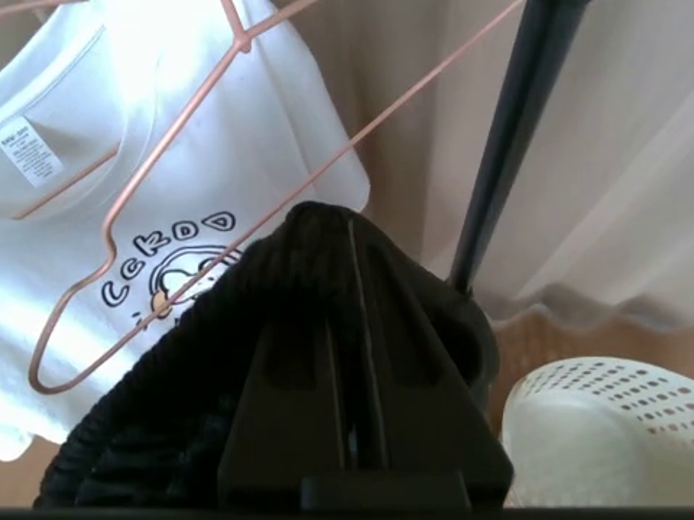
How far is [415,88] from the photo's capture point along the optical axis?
1.737 ft

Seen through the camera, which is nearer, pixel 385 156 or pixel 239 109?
pixel 239 109

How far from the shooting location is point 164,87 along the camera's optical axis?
1.142ft

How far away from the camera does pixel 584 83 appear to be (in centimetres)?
53.5

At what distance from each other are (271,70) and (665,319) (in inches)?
45.18

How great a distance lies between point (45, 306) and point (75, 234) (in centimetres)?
7.7

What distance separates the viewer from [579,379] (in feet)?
3.36

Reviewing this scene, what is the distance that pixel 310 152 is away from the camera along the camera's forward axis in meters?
0.51

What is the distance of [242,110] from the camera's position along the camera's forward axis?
16.37 inches

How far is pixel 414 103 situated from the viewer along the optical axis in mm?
578

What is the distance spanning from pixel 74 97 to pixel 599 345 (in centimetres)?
125.9

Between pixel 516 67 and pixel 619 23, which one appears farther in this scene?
pixel 619 23

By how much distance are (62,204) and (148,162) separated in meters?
0.07

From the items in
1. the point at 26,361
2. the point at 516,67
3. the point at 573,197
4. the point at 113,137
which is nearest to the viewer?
the point at 516,67

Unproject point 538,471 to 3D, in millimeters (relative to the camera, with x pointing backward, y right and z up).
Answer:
(-1089, 425, -472)

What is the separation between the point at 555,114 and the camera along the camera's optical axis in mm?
586

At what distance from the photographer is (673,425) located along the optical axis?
98.5cm

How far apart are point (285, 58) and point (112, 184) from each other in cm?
18.6

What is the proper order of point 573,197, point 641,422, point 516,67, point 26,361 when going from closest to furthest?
point 516,67, point 26,361, point 573,197, point 641,422

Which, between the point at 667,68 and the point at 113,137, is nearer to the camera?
the point at 113,137

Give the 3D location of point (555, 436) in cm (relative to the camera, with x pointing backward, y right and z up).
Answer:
(-111.1, 47.1, -40.1)

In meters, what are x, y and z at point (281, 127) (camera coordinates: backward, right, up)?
(-0.458, -0.064, 0.130)

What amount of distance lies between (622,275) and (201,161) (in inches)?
33.95
